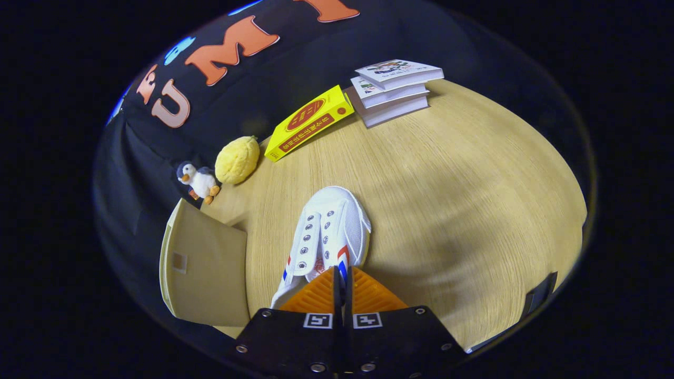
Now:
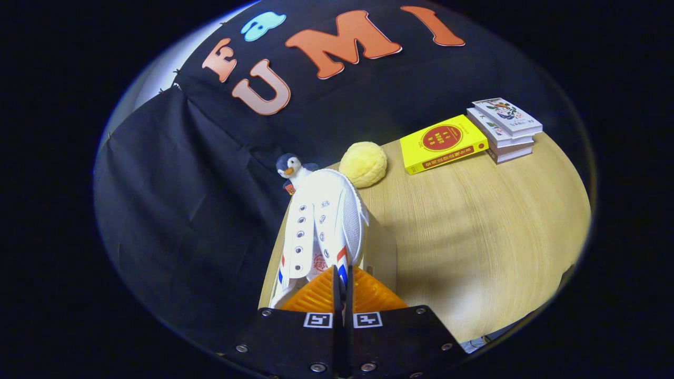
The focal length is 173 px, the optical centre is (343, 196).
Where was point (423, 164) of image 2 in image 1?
[280, 147]
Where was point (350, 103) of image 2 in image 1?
[235, 101]
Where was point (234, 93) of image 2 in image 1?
[152, 113]
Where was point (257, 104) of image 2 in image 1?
[169, 119]
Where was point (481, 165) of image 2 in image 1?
[347, 134]
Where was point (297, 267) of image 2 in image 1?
moved
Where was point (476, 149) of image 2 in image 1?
[336, 117]
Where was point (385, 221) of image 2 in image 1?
[243, 214]
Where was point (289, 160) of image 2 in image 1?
[184, 167]
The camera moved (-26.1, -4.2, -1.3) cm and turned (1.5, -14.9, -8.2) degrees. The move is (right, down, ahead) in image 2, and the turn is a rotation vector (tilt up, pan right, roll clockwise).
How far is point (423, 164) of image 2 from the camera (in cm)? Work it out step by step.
In image 1: (280, 147)
Lens distortion: too large to triangulate
Depth by eye ≈ 45.7 cm
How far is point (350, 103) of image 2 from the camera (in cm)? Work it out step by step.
In image 1: (235, 101)
Lens distortion: too large to triangulate
Depth by eye ≈ 61.4 cm
